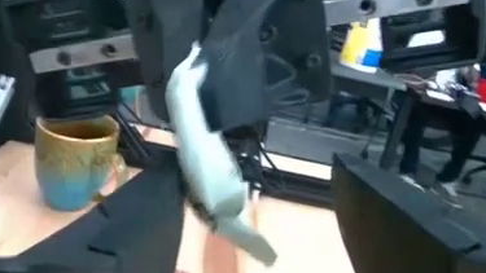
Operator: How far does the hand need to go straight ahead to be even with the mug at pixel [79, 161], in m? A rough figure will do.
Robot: 0.34 meters
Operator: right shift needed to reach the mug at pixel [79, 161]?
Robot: nope
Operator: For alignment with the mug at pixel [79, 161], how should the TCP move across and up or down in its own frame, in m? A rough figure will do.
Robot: left 0.18 meters and down 0.19 meters
